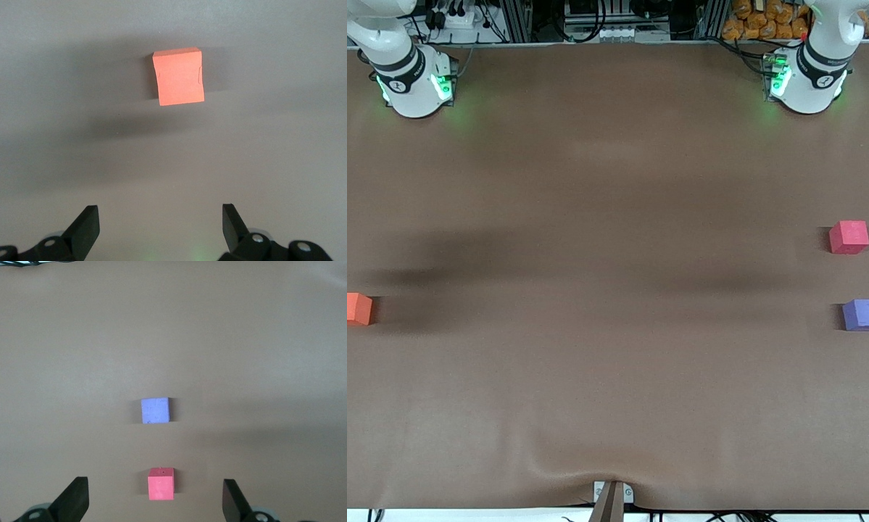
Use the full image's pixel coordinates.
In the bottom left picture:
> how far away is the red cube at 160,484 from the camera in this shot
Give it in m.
0.548
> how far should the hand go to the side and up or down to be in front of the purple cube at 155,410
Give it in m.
0.026 left, 0.017 up
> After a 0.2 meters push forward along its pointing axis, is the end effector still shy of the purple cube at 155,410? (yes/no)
yes
